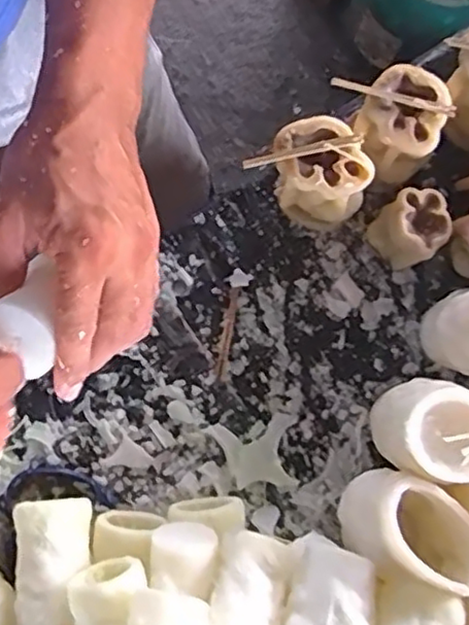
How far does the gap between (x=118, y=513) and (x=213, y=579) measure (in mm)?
90

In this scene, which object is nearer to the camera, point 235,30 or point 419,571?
point 419,571

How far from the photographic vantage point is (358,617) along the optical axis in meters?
0.429

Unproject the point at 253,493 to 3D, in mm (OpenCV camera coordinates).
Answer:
(13, 139, 534)

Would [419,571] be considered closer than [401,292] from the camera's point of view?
Yes

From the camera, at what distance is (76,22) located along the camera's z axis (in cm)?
31.2

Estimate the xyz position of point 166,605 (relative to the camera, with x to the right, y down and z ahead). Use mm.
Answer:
(-41, 170, 403)

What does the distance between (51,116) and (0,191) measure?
0.144 ft

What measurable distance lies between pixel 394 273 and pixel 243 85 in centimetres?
83.4

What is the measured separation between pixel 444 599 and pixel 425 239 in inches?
9.40

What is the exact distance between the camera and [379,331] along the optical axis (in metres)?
0.556

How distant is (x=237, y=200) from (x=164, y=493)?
0.241 m

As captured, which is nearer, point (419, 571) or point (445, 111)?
point (419, 571)

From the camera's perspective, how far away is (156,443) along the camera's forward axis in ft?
1.736

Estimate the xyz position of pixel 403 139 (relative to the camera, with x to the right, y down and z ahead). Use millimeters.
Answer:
(122, -126, 489)

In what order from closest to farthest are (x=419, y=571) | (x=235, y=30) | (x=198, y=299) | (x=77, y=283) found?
(x=77, y=283)
(x=419, y=571)
(x=198, y=299)
(x=235, y=30)

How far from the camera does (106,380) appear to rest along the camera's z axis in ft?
1.752

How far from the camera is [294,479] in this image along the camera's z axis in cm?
53.8

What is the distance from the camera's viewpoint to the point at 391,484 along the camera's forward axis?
1.463 feet

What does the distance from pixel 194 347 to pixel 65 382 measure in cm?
21.5

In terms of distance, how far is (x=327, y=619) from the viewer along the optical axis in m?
0.426

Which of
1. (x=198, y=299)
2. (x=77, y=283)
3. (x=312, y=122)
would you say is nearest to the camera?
(x=77, y=283)

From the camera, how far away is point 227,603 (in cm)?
43.3
